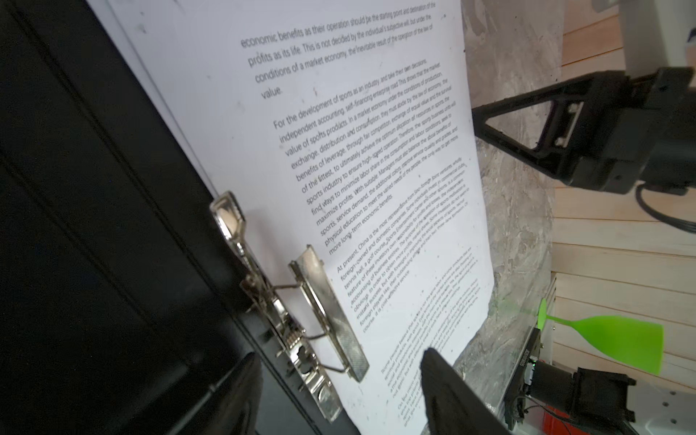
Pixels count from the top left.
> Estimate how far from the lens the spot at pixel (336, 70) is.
11.8 centimeters
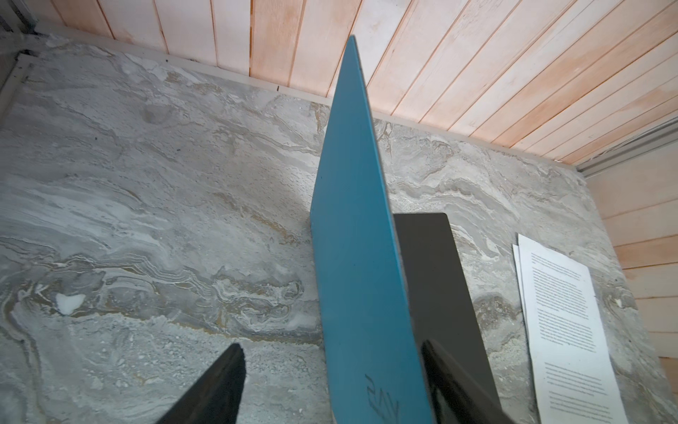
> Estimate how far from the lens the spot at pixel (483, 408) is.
6.1 centimeters
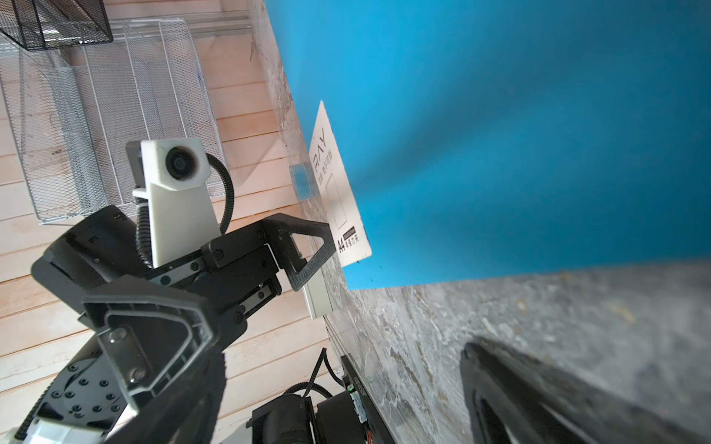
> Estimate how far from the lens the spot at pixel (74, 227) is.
18.6 centimeters
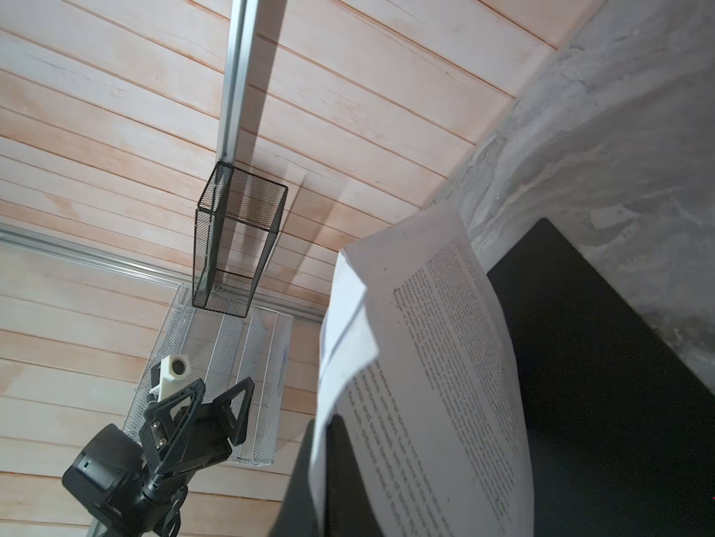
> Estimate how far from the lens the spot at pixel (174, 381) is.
37.7 centimeters
